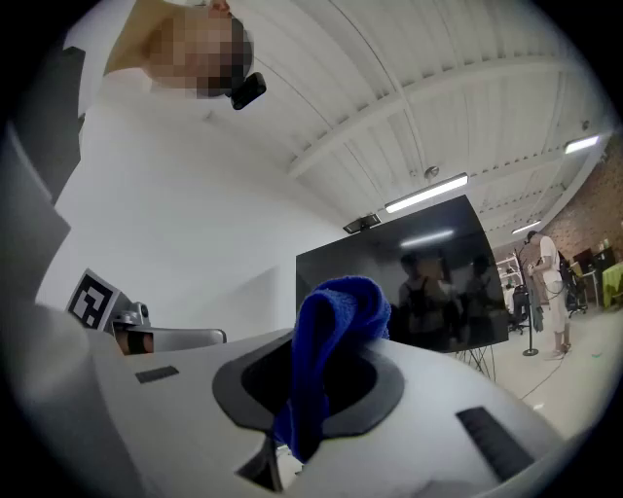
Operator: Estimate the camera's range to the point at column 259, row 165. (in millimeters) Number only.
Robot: 1443
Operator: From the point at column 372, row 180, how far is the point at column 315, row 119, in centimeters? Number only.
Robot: 117.3
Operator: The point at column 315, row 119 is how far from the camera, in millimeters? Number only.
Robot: 1243
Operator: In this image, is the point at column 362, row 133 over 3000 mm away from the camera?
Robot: No
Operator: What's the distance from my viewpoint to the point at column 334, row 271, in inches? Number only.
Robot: 37.2
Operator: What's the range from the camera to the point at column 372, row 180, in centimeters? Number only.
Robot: 197.4
